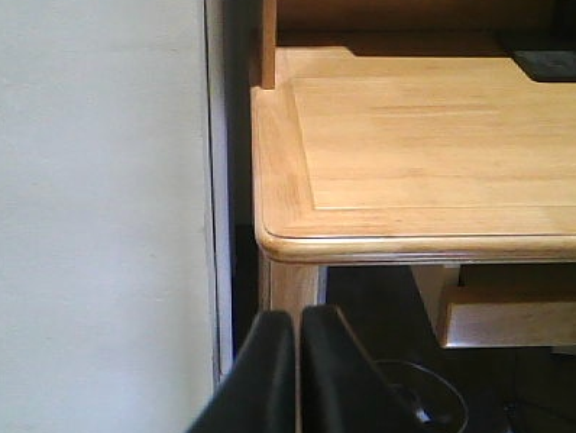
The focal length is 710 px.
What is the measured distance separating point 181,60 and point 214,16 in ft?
0.254

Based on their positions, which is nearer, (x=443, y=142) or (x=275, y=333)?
(x=275, y=333)

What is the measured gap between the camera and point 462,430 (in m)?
1.320

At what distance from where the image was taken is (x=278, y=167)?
0.614 metres

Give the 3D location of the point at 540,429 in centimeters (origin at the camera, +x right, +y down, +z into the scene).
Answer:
(45.5, 38.3, 132.6)

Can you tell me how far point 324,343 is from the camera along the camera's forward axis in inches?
4.07

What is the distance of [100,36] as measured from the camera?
71.8cm

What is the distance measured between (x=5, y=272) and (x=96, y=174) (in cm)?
17.5

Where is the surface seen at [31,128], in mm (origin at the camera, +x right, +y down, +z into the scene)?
(-273, -94, 764)

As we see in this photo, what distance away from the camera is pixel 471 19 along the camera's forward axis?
95.9cm

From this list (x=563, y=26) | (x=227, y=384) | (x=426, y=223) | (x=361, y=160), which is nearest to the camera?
(x=227, y=384)

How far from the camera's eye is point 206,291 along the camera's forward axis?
89.6cm

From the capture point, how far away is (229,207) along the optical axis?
0.877 m

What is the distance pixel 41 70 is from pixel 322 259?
390mm

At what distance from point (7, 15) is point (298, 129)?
30.8 centimetres

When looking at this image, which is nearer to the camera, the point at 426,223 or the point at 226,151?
the point at 426,223

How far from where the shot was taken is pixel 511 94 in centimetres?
76.0

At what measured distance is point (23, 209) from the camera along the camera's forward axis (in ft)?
2.673

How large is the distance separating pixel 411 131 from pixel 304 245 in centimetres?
21.7

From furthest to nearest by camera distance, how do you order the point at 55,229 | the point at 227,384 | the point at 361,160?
the point at 55,229, the point at 361,160, the point at 227,384

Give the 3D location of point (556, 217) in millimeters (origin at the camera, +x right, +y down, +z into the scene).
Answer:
(204, 1, 550)

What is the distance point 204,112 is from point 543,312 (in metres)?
0.398

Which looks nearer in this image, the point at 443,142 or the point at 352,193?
the point at 352,193
